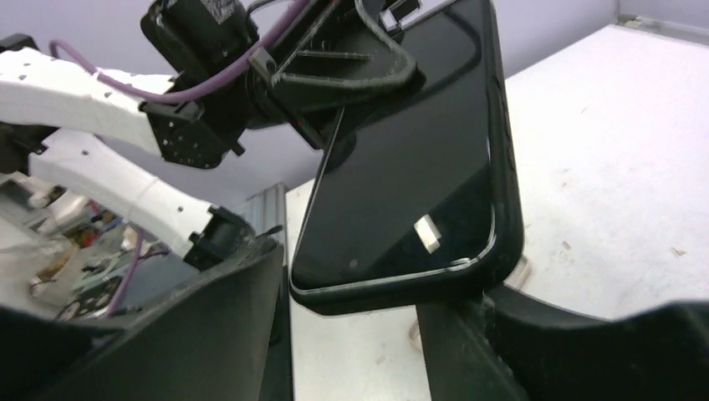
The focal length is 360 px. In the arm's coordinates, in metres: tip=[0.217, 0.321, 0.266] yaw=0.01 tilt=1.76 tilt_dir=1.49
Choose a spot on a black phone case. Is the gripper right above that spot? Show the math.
Black phone case: at (454, 284)
Spot straight below the gripper: (344, 244)
Offset right in the picture ≈ 0.040 m
Offset up in the picture ≈ -0.052 m
Picture right, in the arm's axes = (cos(yaw), sin(yaw)) = (cos(0.01), sin(0.01)) = (1.000, 0.010)
Picture up, in the arm's axes = (-sin(yaw), cos(yaw)) = (-0.010, 1.000)
Move = offset right · picture right + offset up · picture up = 0.040 · (1.000, 0.010) + (-0.052) · (-0.010, 1.000) = (0.041, -0.052) m
Target = tip + move = (0.217, 0.321) + (0.041, -0.052) = (0.258, 0.269) m
Distance to move = √(0.041² + (-0.052)²) = 0.066 m
Lined up (within 0.02 m)? 0.066 ≥ 0.02, so no
